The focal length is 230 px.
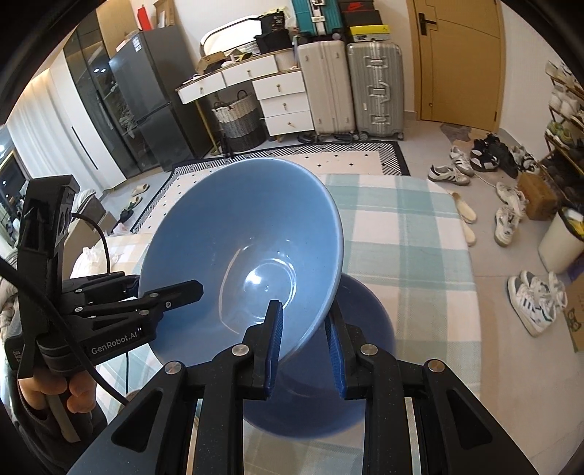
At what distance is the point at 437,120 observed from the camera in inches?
68.36

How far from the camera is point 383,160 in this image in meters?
1.400

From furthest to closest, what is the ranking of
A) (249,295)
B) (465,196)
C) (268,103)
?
(268,103), (465,196), (249,295)

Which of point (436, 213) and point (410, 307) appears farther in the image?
point (436, 213)

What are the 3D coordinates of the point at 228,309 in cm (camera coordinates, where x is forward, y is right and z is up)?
(20.5, -7.2, -5.5)

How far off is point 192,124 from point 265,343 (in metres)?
2.477

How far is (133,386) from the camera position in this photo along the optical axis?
292 mm

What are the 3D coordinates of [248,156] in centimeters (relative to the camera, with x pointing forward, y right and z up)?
(178.5, -47.0, 82.5)

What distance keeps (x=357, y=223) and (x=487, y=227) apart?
3.340 feet

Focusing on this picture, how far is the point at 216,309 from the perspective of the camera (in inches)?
7.99

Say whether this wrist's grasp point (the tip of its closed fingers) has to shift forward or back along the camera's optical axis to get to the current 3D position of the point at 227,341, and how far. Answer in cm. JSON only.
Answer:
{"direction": "forward", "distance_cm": 4.7}

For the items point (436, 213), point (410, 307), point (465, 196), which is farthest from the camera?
point (465, 196)

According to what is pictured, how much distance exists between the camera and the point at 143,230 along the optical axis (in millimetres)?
1530

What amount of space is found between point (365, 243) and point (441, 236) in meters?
0.152

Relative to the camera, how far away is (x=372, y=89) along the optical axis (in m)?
1.250

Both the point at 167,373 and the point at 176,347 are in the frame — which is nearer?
the point at 167,373

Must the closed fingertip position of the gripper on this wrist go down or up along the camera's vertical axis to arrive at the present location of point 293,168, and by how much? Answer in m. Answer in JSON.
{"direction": "up", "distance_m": 0.102}

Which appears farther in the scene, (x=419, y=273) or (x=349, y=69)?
(x=349, y=69)

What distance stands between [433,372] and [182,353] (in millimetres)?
168

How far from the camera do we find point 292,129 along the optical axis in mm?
1694

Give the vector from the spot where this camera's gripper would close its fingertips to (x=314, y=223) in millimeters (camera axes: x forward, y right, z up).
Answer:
(40, 8, 59)

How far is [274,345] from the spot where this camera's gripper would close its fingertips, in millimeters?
45

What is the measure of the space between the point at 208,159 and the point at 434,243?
7.194 ft

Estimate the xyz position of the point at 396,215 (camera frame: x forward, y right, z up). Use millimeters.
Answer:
(418, 188, 74)

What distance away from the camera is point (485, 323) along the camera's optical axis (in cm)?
65.3

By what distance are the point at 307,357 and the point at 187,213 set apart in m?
0.225

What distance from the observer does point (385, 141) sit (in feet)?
5.119
